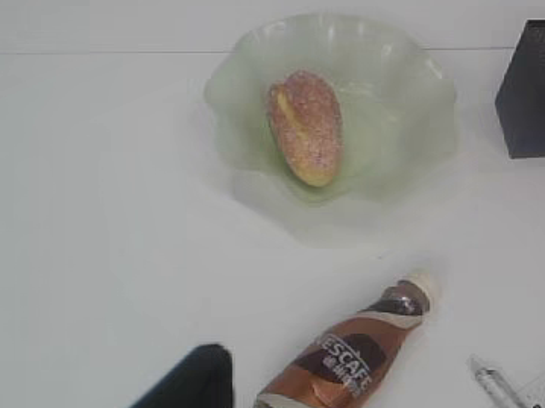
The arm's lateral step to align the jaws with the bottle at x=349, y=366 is 27 millimeters to the left.
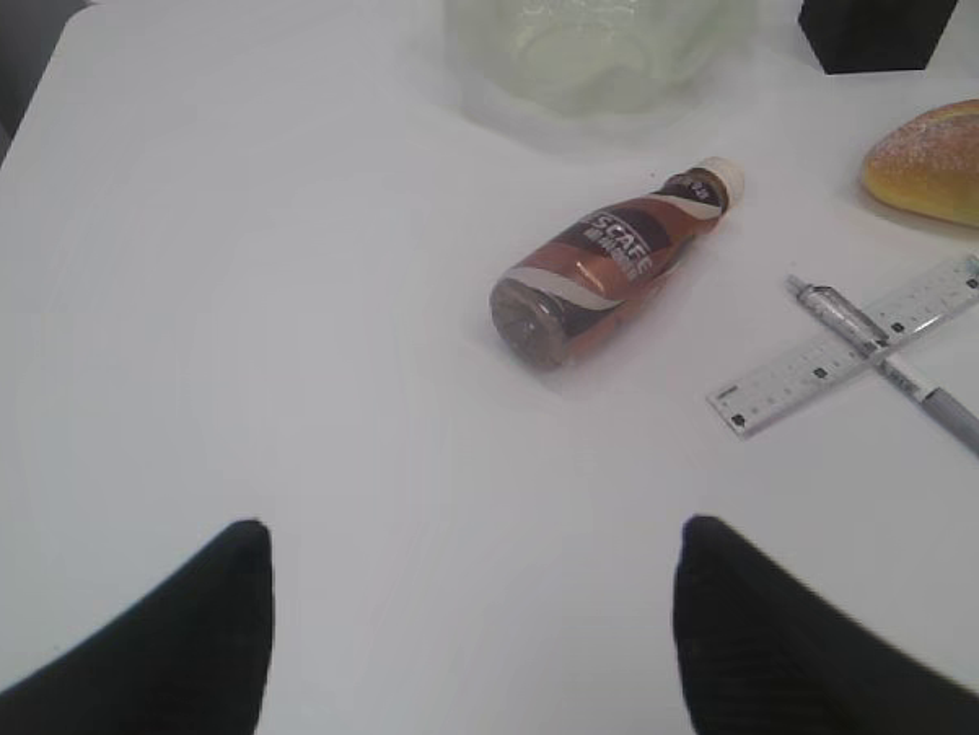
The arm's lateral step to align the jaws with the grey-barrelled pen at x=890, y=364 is 215 millimeters to the right.
